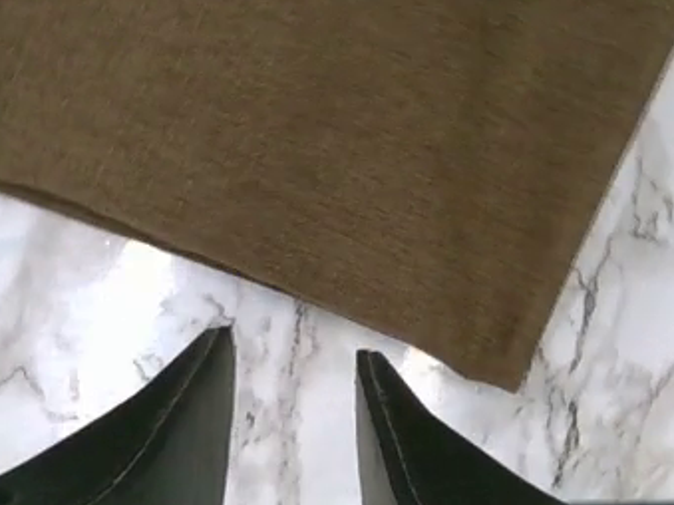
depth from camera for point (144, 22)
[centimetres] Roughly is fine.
24 centimetres.
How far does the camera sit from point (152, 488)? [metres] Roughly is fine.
0.09 metres or so.
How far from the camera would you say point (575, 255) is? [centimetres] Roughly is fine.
25 centimetres.
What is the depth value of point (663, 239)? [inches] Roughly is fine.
It's 10 inches away.
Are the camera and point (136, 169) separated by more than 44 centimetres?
No.
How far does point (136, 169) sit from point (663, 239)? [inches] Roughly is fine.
Close to 7 inches.
